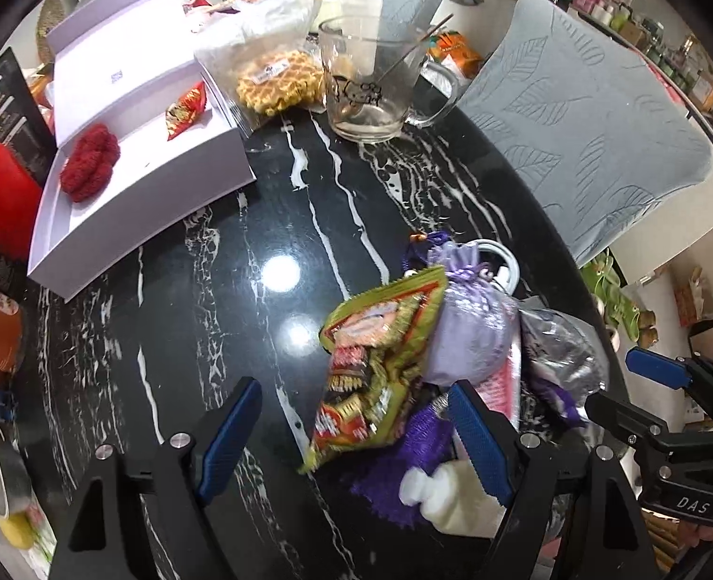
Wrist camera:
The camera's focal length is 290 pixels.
i need the depth for the lavender drawstring pouch at (471,328)
(Unit: inches)
Roughly 5.2 inches from the viewpoint.
quick q: the small white bottle at (452,497) farther from cam than the purple tassel at (400,459)? Yes or no?
No.
distance camera the green snack packet at (377,361)
(Unit: inches)
4.5 inches from the camera.
